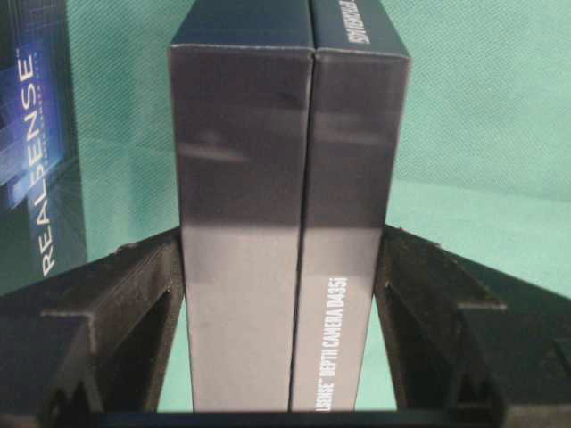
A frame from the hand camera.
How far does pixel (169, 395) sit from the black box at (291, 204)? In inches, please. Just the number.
8.5

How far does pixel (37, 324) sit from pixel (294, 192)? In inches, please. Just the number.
2.2

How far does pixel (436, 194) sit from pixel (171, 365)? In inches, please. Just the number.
6.2

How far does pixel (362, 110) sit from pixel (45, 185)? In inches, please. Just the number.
5.8

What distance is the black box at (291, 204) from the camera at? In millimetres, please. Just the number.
125

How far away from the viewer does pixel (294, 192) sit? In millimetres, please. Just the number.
123

